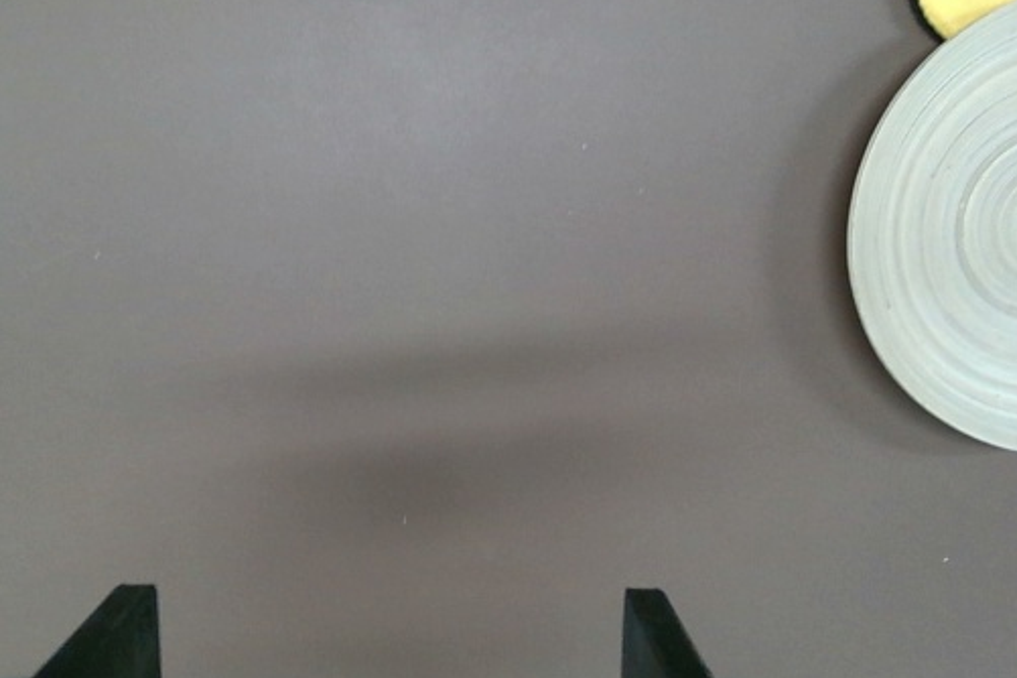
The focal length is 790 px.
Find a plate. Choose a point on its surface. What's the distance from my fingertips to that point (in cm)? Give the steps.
Where the fingertips would meet: pixel (395, 602), depth ≈ 16.4 cm
Plate: pixel (969, 214), depth ≈ 50.8 cm
Ahead = object depth - fingertip depth = 50.8 - 16.4 = 34.4 cm
Right of the fingertips ≈ 35.2 cm
Down from the fingertips ≈ -12.2 cm
Distance = sqrt(ahead^2 + right^2 + down^2) = sqrt(34.4^2 + 35.2^2 + (-12.2)^2) = 50.7 cm
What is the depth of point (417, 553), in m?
0.561
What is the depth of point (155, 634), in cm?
15.2
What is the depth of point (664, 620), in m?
0.134
